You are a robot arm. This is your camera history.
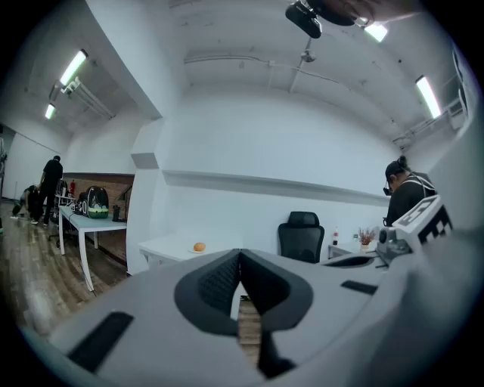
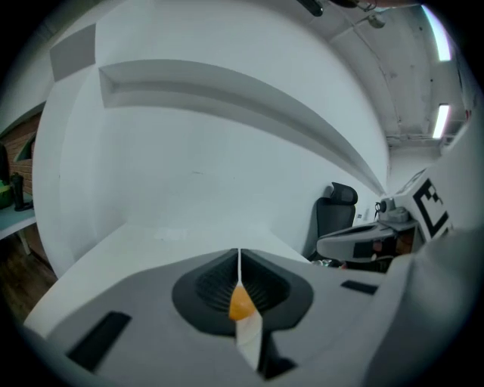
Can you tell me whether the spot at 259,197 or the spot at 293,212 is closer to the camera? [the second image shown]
the spot at 259,197

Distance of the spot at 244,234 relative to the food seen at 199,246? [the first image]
0.549 m

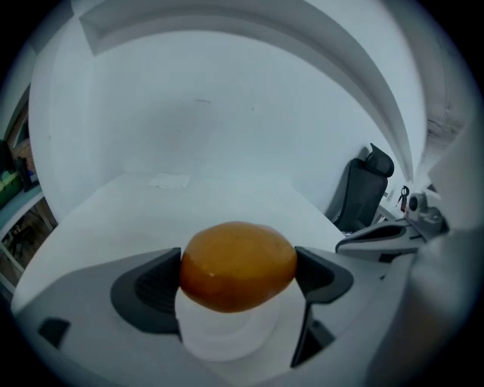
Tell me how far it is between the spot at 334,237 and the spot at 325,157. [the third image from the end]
1.036 m

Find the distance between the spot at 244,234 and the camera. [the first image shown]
1.225 m

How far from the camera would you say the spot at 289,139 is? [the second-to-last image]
0.634 m

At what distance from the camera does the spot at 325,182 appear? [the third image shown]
0.586 m

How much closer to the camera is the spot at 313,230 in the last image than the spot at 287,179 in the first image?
0.881 m

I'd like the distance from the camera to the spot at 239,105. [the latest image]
0.340 m

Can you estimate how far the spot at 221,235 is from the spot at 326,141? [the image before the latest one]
1.026 m

